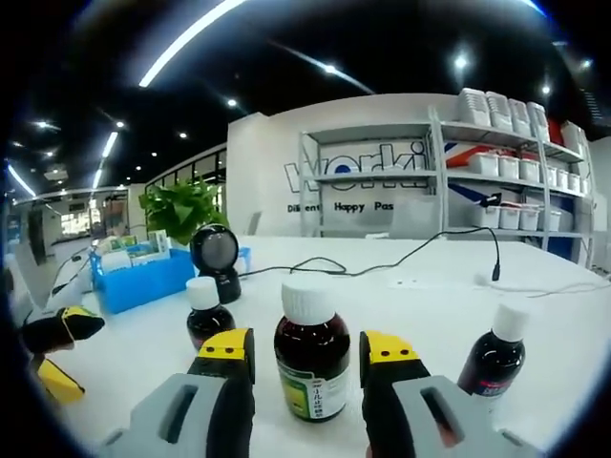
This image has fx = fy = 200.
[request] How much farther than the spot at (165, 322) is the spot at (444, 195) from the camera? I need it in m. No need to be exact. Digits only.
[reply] 1.4
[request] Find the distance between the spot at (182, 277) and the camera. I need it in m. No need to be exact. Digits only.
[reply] 0.4
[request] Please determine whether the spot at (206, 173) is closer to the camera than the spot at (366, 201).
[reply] No
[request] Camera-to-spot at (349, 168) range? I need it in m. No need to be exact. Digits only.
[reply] 2.5
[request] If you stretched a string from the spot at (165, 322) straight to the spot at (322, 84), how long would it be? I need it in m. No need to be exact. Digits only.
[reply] 3.0
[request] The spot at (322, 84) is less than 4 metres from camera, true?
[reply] Yes
